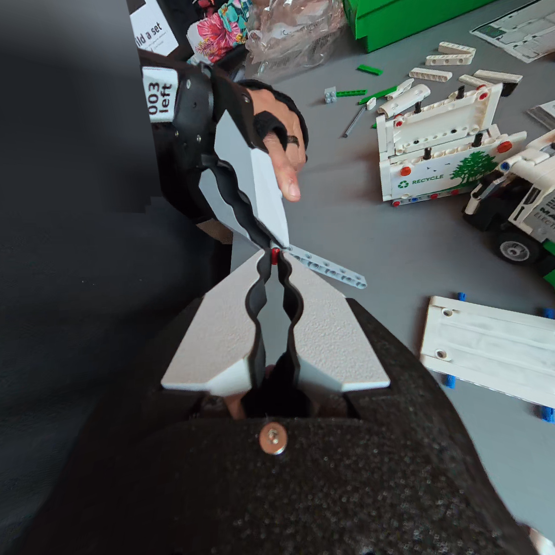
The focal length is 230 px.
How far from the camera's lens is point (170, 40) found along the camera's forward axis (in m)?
0.454

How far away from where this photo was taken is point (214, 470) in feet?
0.148

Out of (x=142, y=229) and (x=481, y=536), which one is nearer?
(x=481, y=536)

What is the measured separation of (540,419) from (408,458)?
0.171 metres

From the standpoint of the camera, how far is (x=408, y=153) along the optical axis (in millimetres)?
252

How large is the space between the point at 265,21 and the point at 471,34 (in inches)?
13.60

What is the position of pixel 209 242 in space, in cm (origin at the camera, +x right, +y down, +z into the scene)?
(-9.0, -4.6, 30.7)

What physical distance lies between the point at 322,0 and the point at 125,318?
54.9 cm

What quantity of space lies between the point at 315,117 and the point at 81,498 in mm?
435

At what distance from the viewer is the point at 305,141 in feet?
0.805

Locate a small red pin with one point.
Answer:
(275, 254)

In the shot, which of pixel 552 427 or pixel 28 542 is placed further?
pixel 552 427

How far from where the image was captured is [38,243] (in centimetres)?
15.5

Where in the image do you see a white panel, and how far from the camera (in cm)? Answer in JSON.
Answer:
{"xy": [492, 345], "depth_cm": 15.9}

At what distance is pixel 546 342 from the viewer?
0.494ft

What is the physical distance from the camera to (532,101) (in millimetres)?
242

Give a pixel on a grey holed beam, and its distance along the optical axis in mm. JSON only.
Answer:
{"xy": [327, 267], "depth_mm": 163}

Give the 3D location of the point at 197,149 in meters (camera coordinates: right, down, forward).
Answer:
(-0.064, -0.103, 0.186)

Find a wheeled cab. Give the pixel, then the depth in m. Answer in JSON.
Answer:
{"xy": [522, 204], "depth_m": 0.149}

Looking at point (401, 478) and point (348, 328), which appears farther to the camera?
point (348, 328)

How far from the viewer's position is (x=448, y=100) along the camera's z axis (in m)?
0.210
